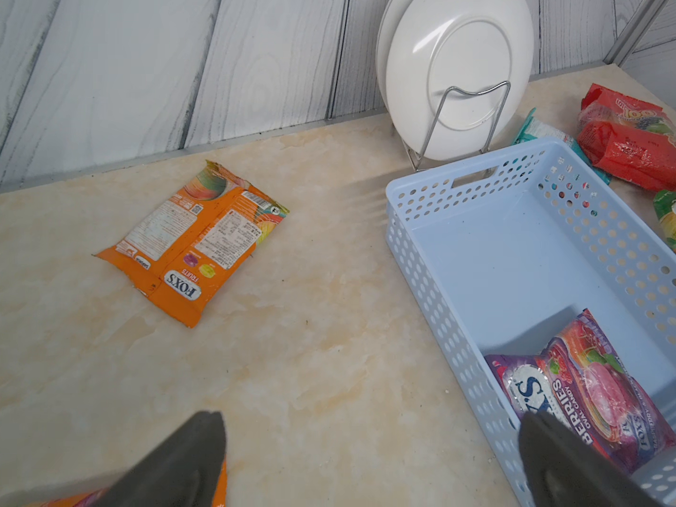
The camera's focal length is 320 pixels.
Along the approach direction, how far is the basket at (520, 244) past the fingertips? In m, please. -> 0.30
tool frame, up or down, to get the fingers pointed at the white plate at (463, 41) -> up
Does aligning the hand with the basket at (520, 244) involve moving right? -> yes
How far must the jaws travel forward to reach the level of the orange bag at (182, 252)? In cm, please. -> 24
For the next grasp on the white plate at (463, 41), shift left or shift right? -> right
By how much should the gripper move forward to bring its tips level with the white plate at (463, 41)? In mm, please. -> 335
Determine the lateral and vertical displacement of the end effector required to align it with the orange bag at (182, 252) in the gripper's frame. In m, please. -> left by 0.19 / down by 0.08
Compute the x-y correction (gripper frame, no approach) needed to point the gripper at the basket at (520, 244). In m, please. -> right by 0.20 / down by 0.10
